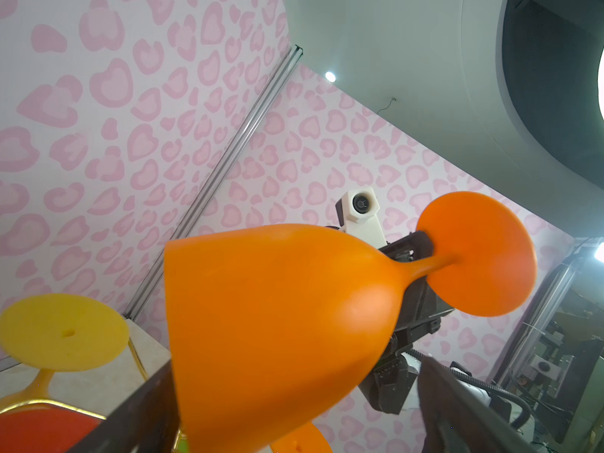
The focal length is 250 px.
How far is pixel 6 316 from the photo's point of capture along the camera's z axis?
0.161 metres

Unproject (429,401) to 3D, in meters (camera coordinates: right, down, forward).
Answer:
(0.043, 0.055, 0.085)

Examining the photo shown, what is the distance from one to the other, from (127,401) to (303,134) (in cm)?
82.6

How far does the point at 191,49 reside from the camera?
49.6 cm

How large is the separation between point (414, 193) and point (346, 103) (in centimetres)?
35.1

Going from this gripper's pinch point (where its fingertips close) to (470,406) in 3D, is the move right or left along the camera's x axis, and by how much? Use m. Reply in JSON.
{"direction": "right", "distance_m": 0.046}

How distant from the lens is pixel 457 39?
164.5 centimetres

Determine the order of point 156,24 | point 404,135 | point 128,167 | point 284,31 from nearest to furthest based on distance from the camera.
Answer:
point 156,24 → point 128,167 → point 284,31 → point 404,135

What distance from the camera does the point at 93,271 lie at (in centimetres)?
57.4

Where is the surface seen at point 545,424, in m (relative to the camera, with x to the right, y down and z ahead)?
(0.552, 0.419, 0.577)

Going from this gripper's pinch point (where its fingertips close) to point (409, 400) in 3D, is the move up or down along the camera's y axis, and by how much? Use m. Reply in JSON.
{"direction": "down", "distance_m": 0.160}

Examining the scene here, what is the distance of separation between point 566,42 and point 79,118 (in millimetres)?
2632

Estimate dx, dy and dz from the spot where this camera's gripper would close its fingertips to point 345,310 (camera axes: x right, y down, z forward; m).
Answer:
(0.018, -0.020, 0.005)

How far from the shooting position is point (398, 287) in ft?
0.417

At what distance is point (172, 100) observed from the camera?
52.1cm

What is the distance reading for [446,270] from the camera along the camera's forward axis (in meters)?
0.167

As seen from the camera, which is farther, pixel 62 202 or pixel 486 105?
pixel 486 105

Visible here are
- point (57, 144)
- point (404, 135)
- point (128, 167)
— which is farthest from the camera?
point (404, 135)

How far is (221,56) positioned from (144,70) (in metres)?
0.200

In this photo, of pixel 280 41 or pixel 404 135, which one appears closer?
pixel 280 41

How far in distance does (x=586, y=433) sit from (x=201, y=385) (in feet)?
2.815

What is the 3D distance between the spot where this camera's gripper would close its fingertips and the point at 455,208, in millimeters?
134

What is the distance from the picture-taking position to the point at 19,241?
1.294 feet

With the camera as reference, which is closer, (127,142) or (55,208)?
(55,208)

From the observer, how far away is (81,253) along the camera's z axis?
519mm

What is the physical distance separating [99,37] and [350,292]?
0.479 meters

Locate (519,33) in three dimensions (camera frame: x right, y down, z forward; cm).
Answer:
(147.5, -122.6, 173.2)
